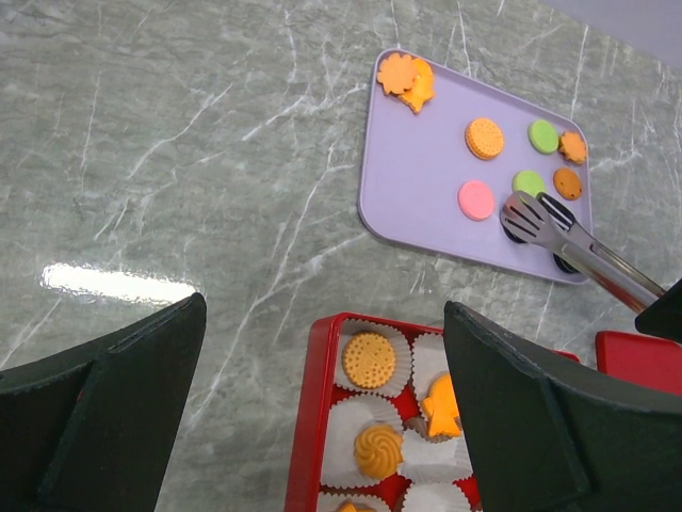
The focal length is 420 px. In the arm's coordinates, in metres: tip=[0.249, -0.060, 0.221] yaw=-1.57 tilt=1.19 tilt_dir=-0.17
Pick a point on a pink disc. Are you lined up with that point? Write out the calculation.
Pink disc: at (474, 197)
Going straight down, the gripper lands at: (234, 344)
Gap right in the image ≈ 0.243 m
Gap up in the image ≈ 0.166 m
Image right, in the arm's axes = (cos(yaw), sin(yaw)) = (cos(-1.57), sin(-1.57)) = (0.001, -1.000)
Image up, in the arm's axes = (-sin(yaw), cos(yaw)) = (1.000, 0.001)
Move = gap right × image right + gap up × image up = 0.243 × (0.001, -1.000) + 0.166 × (1.000, 0.001) = (0.166, -0.243) m
Target = tip + move = (0.249, -0.060) + (0.166, -0.243) = (0.415, -0.303) m
Length of the move = √(0.166² + (-0.243)²) = 0.294 m
Lined up (within 0.02 m)? 0.294 ≥ 0.02, so no
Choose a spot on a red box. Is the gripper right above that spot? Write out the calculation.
Red box: at (321, 394)
Going straight down, the gripper lands at: (234, 344)
Gap right in the image ≈ 0.058 m
Gap up in the image ≈ -0.036 m
Image right, in the arm's axes = (cos(yaw), sin(yaw)) = (cos(-1.57), sin(-1.57)) = (0.001, -1.000)
Image up, in the arm's axes = (-sin(yaw), cos(yaw)) = (1.000, 0.001)
Move = gap right × image right + gap up × image up = 0.058 × (0.001, -1.000) + (-0.036) × (1.000, 0.001) = (-0.036, -0.058) m
Target = tip + move = (0.249, -0.060) + (-0.036, -0.058) = (0.213, -0.118) m
Length of the move = √((-0.036)² + (-0.058)²) = 0.068 m
Lined up (within 0.02 m)? 0.068 ≥ 0.02, so no
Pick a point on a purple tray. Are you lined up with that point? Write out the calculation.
Purple tray: at (420, 160)
Going straight down, the gripper lands at: (234, 344)
Gap right in the image ≈ 0.179 m
Gap up in the image ≈ 0.199 m
Image right, in the arm's axes = (cos(yaw), sin(yaw)) = (cos(-1.57), sin(-1.57)) = (0.001, -1.000)
Image up, in the arm's axes = (-sin(yaw), cos(yaw)) = (1.000, 0.001)
Move = gap right × image right + gap up × image up = 0.179 × (0.001, -1.000) + 0.199 × (1.000, 0.001) = (0.199, -0.179) m
Target = tip + move = (0.249, -0.060) + (0.199, -0.179) = (0.448, -0.239) m
Length of the move = √(0.199² + (-0.179)²) = 0.268 m
Lined up (within 0.02 m)? 0.268 ≥ 0.02, so no
